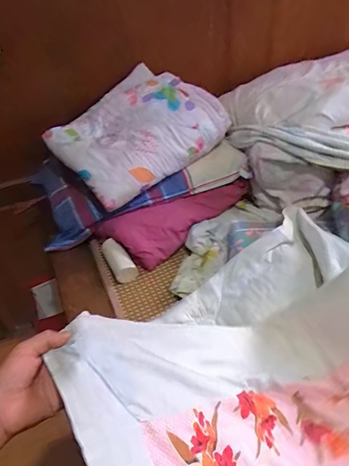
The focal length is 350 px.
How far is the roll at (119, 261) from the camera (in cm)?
95.1
